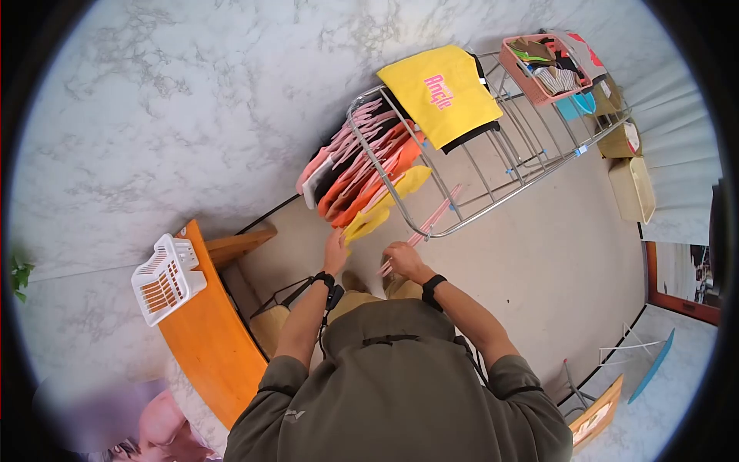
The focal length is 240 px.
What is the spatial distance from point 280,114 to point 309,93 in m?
0.107

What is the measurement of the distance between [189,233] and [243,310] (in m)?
0.862

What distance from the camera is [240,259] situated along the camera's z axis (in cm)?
129.9

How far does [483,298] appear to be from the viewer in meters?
1.474

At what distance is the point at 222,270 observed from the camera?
137.6cm

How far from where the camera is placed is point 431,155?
130.9 centimetres

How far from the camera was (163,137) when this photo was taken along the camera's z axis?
375mm

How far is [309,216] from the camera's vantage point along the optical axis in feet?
4.932

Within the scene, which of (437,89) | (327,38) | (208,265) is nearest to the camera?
(327,38)

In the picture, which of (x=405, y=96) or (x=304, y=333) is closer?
(x=304, y=333)

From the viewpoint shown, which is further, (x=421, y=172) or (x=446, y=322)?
(x=421, y=172)

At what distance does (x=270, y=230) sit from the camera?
1.383m

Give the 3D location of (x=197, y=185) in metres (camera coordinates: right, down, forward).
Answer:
(-0.597, -0.186, 0.651)

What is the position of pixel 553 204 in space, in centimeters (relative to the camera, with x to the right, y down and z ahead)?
(123.5, -23.1, 122.3)

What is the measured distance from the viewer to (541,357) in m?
1.467

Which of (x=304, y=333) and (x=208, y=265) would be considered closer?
(x=304, y=333)

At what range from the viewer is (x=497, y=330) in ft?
1.139

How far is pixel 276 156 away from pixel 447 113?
64.8 cm

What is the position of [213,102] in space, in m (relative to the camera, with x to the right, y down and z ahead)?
(-0.367, -0.319, 0.398)

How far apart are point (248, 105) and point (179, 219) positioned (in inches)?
23.65

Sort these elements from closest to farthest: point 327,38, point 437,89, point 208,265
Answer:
1. point 327,38
2. point 437,89
3. point 208,265

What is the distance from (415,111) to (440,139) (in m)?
0.101

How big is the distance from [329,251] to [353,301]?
0.151 m
